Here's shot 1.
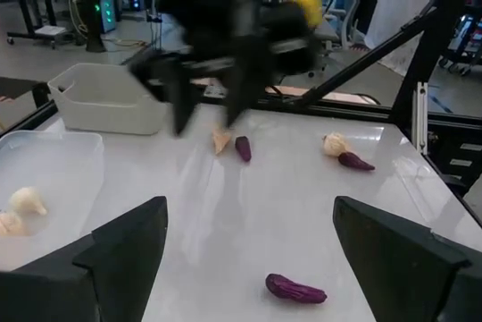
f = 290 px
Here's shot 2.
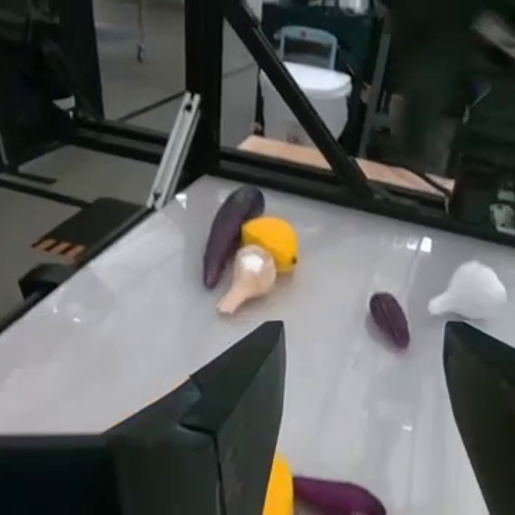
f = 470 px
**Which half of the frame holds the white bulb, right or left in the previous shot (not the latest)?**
right

